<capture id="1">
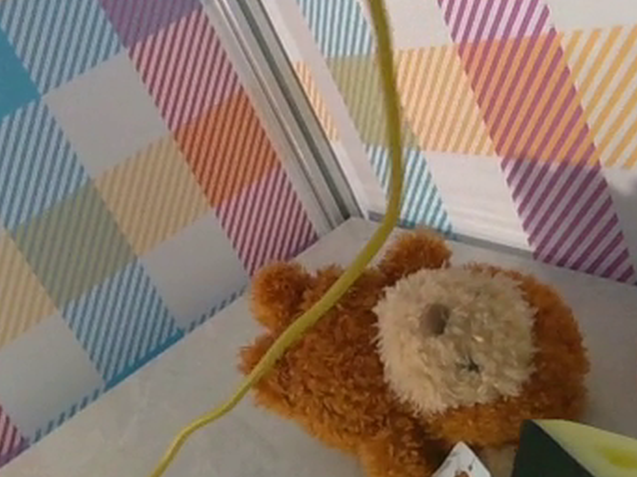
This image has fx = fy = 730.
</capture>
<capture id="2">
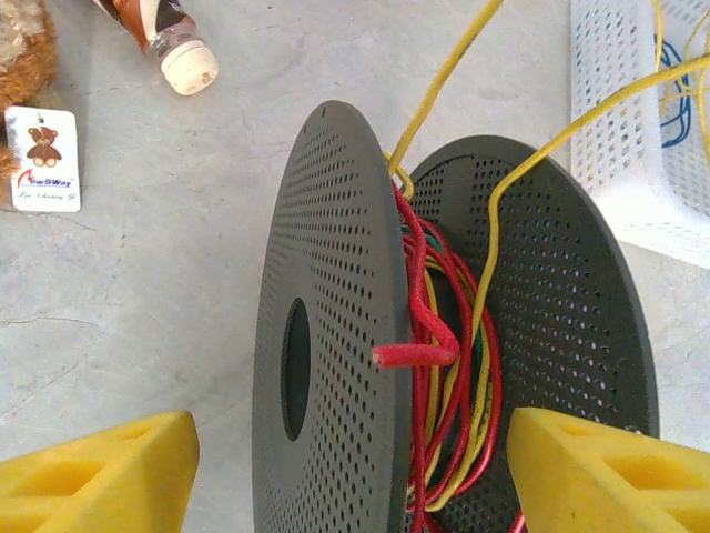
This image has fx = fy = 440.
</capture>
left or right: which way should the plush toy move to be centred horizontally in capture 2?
Right.
